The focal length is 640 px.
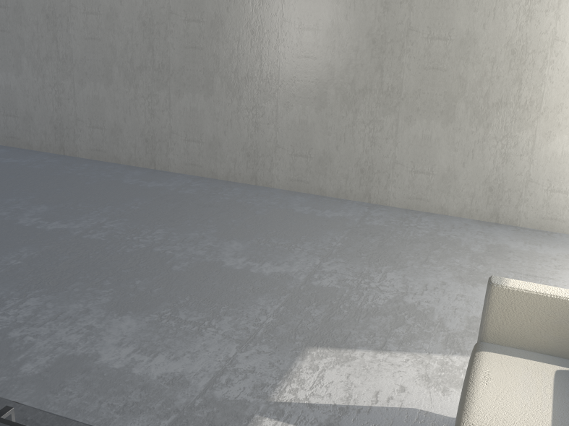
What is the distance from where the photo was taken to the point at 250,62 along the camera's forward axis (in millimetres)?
5236

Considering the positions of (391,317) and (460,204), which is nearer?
(391,317)

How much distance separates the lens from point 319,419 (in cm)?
242

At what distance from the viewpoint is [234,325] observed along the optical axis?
3099 millimetres

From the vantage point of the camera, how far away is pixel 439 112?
4.79 metres

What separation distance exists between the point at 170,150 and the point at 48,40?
151cm

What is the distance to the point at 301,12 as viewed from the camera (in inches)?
196

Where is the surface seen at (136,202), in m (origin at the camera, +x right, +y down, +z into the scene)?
(-1.12, -0.08, 4.89)

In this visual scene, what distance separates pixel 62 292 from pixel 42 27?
3.43m

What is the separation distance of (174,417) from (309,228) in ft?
7.55

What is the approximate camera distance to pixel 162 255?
3.91 m

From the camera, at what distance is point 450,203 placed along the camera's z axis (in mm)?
4944

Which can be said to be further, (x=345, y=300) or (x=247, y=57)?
(x=247, y=57)

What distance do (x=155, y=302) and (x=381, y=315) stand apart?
1163 mm

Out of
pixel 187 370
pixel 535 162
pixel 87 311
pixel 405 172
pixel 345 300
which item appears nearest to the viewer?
pixel 187 370

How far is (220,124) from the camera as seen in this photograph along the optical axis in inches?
216

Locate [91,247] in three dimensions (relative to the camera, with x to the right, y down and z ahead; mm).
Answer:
(-1192, 213, 3980)

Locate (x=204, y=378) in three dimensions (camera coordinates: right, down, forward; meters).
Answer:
(-0.33, 0.69, 2.65)

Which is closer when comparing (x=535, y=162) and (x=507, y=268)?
(x=507, y=268)

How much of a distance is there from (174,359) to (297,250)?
148 cm

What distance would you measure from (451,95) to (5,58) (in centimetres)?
414

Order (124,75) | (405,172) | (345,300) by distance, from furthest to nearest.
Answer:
(124,75) → (405,172) → (345,300)

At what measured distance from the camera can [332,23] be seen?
16.1 ft
